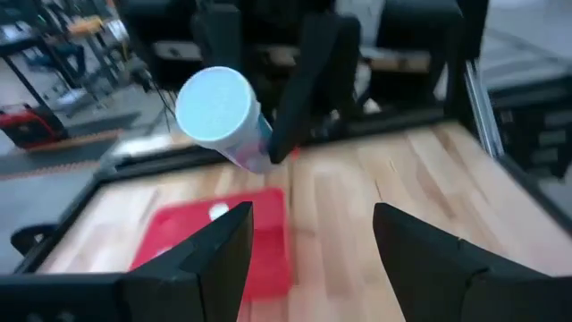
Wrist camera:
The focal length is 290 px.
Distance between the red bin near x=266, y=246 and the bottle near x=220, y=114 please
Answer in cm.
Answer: 32.0 centimetres
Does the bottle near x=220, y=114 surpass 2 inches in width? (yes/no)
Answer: no
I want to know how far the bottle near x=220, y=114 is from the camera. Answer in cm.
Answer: 9.0 centimetres
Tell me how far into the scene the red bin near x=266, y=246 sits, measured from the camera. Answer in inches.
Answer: 15.1 inches
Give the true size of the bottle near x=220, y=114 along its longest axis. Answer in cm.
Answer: 3.7 centimetres
